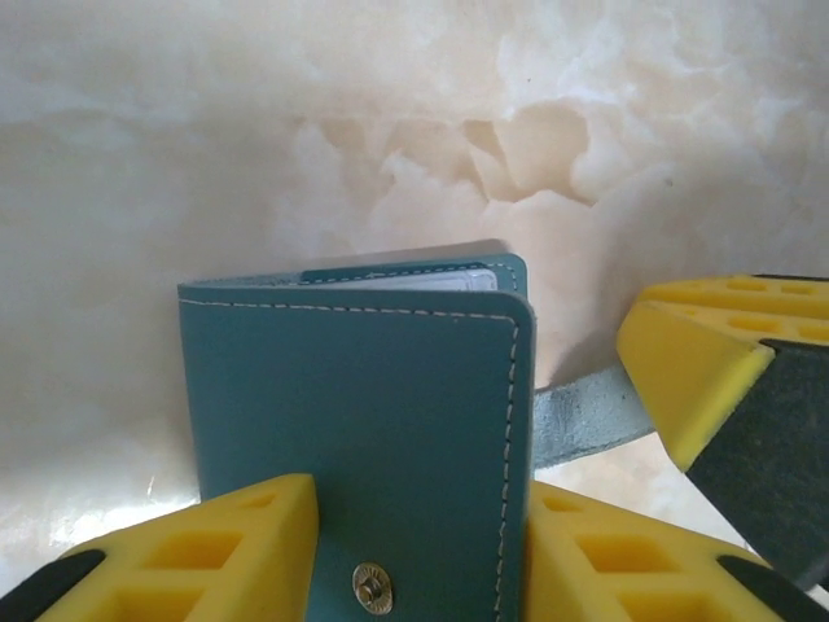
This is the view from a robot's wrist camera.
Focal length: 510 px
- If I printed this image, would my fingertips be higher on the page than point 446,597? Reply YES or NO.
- YES
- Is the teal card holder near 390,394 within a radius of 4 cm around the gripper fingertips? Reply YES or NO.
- YES
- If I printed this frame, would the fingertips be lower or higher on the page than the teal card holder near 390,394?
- lower
